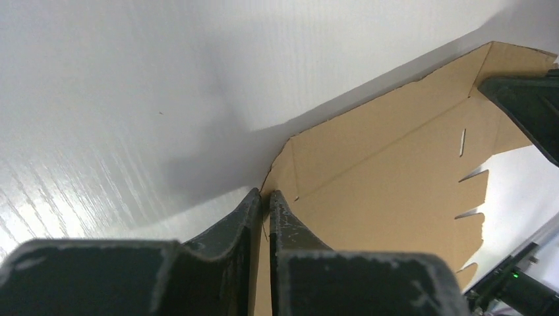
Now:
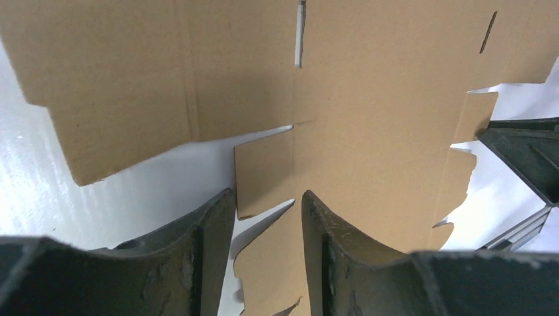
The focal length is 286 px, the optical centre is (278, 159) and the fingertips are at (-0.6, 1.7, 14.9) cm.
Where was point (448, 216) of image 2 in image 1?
[468, 261]
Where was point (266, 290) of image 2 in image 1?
out of view
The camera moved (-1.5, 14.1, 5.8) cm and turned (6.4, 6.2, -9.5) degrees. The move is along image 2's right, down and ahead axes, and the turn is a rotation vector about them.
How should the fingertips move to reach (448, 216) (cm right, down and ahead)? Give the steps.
Same point in image 1: (468, 261)
Lens distortion: small
Corrected for the turn = (468, 261) rotated by (-6.4, -6.2, 9.5) degrees = (413, 319)
Disparity in y = 319 − 216 = 103 px
Pixels from centre = 319 − 159 = 160 px
Depth = (focal length × move down − pixels from centre × move ahead) ÷ disparity = (286 × 14.1 − 160 × 5.8) ÷ 103 = (4032.6 − 928) ÷ 103 = 3104.6 ÷ 103 = 30.1 cm
Right of the camera ≈ 18.1 cm
Down from the camera ≈ 6.0 cm
From the fingertips = (right, down, depth) − fingertips = (18.1, 6.0, 30.1) − (-0.6, 1.7, 14.9) = (18.7, 4.3, 15.2) cm
If I closed now, would that point be between the fingertips? no
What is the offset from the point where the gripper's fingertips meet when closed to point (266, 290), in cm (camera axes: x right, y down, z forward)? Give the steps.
Same point in image 1: out of view, so can't triangulate
Depth by eye ≈ 19.3 cm
Right of the camera = (x − centre x) × depth ÷ focal length = (266 − 278) × 19.3 ÷ 286 = -0.8 cm
Down from the camera = (y − centre y) × depth ÷ focal length = (290 − 159) × 19.3 ÷ 286 = 8.8 cm
From the fingertips = (right, down, depth) − fingertips = (-0.8, 8.8, 19.3) − (-0.6, 1.7, 14.9) = (-0.2, 7.1, 4.4) cm
If I closed now, would that point be between the fingertips? no
